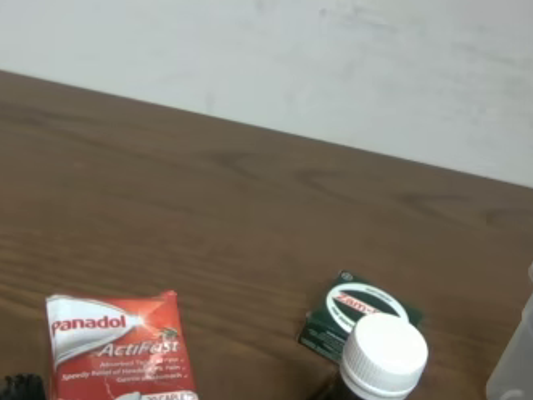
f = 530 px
In distance from the camera, the small green box at (353,299) compared with the white cap at (385,347) is farther.
Centring the small green box at (353,299) horizontally in the photo means moving it to the left.
